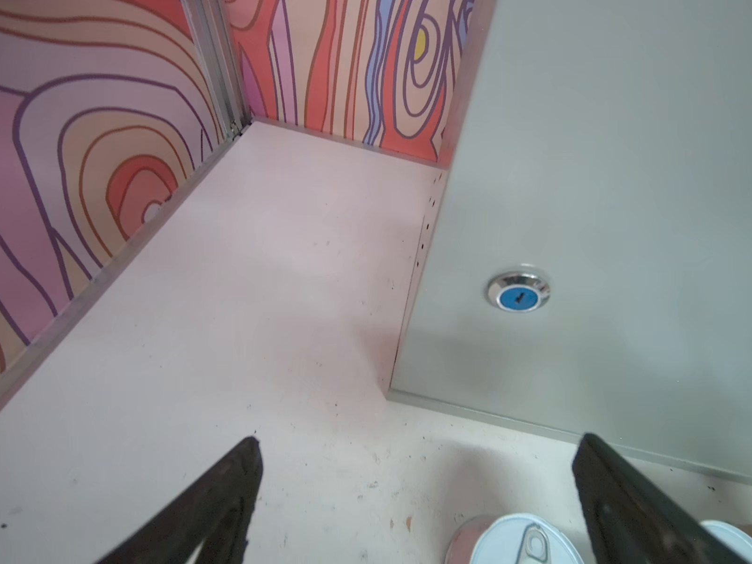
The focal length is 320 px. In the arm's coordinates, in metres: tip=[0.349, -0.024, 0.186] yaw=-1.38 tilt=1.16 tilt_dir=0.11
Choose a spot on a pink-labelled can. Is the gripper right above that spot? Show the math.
Pink-labelled can: at (511, 539)
Spot straight below the gripper: (365, 515)
Offset right in the picture ≈ 0.082 m
Offset up in the picture ≈ -0.015 m
Picture right, in the arm's axes = (cos(yaw), sin(yaw)) = (cos(-1.38), sin(-1.38)) = (0.190, -0.982)
Picture up, in the arm's axes = (-sin(yaw), cos(yaw)) = (0.982, 0.190)
Move = offset right · picture right + offset up · picture up = 0.082 · (0.190, -0.982) + (-0.015) · (0.982, 0.190) = (0.001, -0.083) m
Goal = tip + move = (0.349, -0.024) + (0.001, -0.083) = (0.350, -0.107) m
Length of the move = √(0.001² + (-0.083)²) = 0.083 m
Lined up (within 0.02 m)? 0.083 ≥ 0.02, so no
